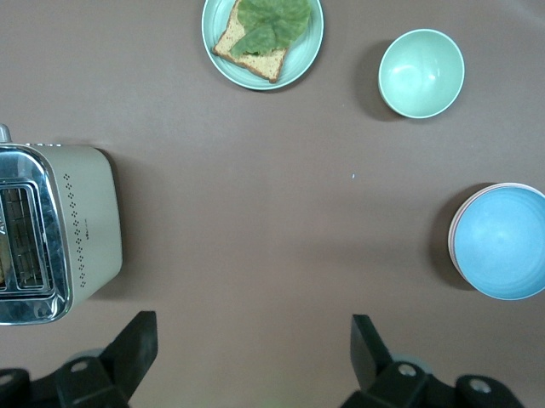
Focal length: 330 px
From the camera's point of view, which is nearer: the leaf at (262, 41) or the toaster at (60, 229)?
the toaster
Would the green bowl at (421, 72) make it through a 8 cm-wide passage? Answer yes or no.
no
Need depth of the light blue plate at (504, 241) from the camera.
about 59.1 cm
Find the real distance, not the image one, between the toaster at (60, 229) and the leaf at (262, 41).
about 41.3 cm
